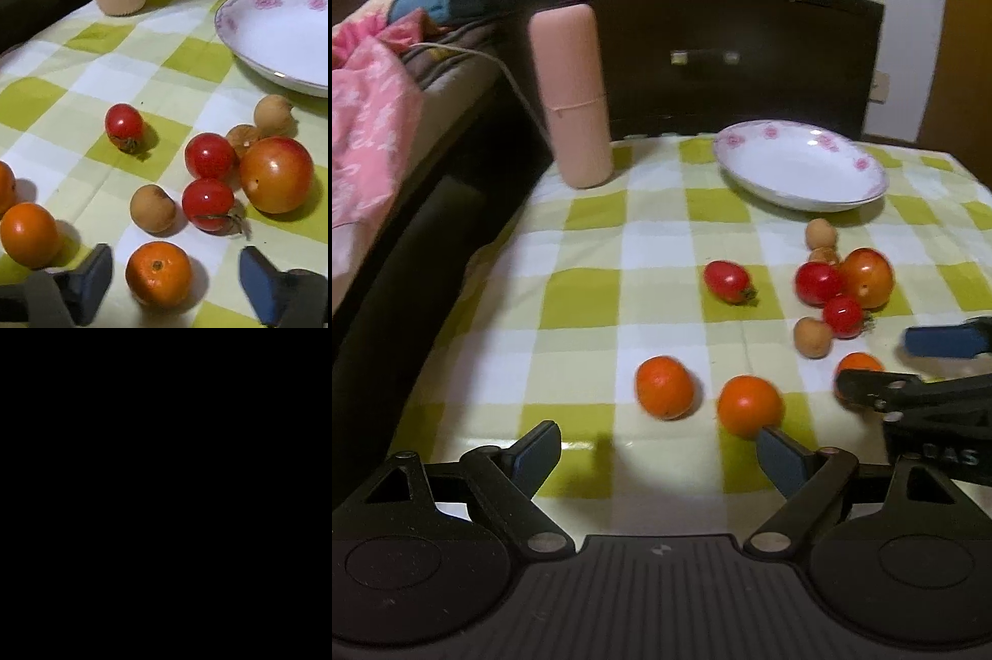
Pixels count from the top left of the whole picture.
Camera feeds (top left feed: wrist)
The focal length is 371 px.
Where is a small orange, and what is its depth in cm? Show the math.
Pixel: (159, 273)
Opposite edges: (125, 275), (193, 275)
Apparent size = 193 - 125 = 68 px
Actual size ~ 3.2 cm
Distance = focal length * actual size / apparent size = 371 * 3.2 / 68 = 17.5 cm
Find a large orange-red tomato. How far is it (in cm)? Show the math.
Pixel: (277, 174)
Opposite edges: (270, 137), (284, 214)
Apparent size = sqrt((284 - 270)**2 + (214 - 137)**2) = 78 px
Actual size ~ 4.3 cm
Distance = focal length * actual size / apparent size = 371 * 4.3 / 78 = 20.5 cm
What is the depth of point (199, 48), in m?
0.329
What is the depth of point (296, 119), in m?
0.261
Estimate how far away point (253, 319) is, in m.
0.166
